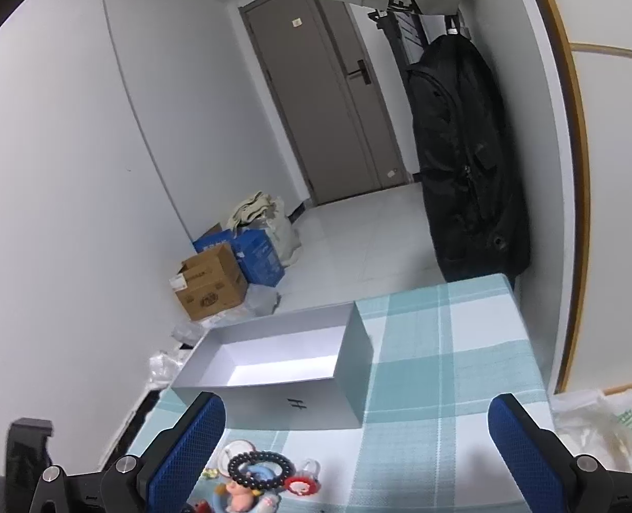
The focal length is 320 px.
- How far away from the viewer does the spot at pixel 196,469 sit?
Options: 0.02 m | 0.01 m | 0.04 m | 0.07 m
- 0.07 m
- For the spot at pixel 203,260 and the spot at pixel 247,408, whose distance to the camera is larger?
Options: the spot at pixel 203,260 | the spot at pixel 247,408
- the spot at pixel 203,260
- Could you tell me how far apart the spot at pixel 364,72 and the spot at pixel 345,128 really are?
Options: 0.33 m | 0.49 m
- 0.49 m
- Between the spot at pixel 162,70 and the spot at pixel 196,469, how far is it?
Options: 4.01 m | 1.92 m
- 1.92 m
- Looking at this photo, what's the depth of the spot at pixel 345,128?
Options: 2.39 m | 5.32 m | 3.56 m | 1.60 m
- 2.39 m
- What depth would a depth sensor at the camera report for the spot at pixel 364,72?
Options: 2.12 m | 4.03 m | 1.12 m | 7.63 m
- 2.12 m
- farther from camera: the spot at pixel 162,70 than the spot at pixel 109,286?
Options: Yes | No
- Yes
